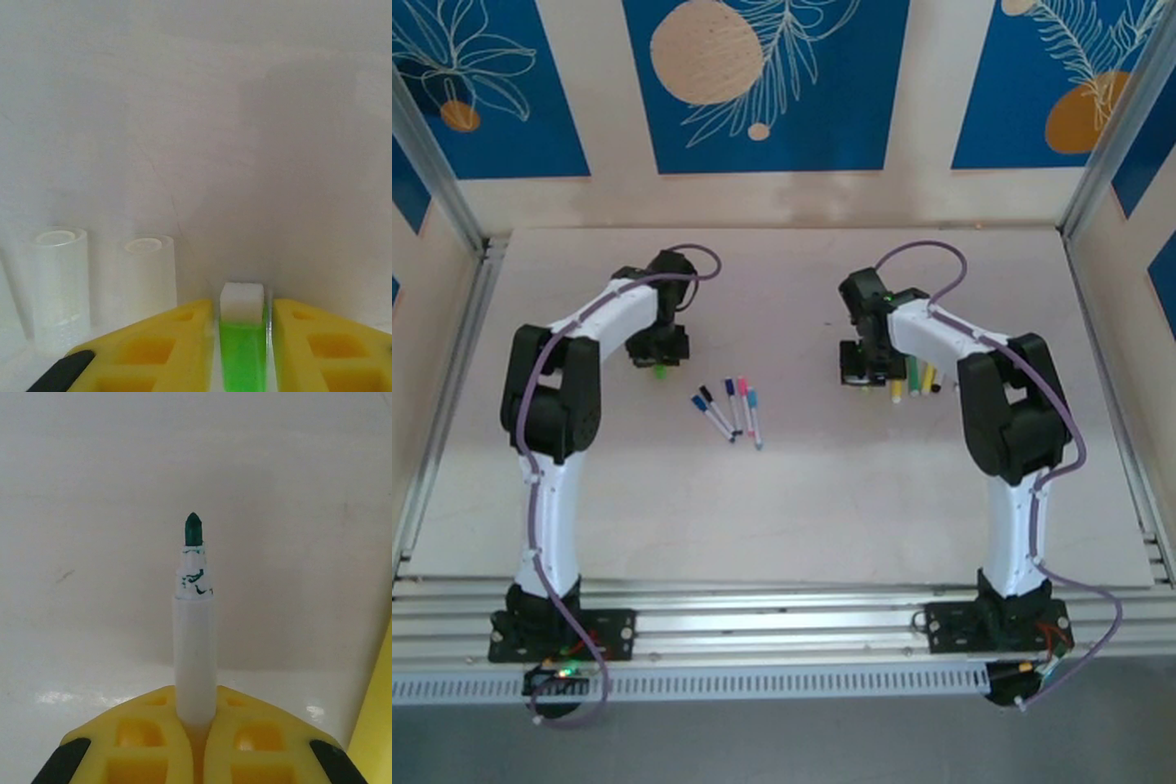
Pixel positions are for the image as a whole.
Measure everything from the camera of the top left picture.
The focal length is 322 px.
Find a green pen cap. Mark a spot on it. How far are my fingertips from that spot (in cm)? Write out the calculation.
Where the fingertips would meet: pixel (242, 315), depth: about 9.4 cm
Green pen cap: pixel (242, 352), depth: about 8.5 cm
Forward = object depth - fingertip depth = 8.5 - 9.4 = -0.9 cm
Right of the fingertips: about 0.0 cm
Down from the fingertips: about 0.7 cm
Distance = sqrt(forward^2 + right^2 + down^2) = sqrt((-0.9)^2 + 0.0^2 + 0.7^2) = 1.1 cm
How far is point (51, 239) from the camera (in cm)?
9.6
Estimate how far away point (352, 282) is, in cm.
8.7
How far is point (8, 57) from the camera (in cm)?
8.6
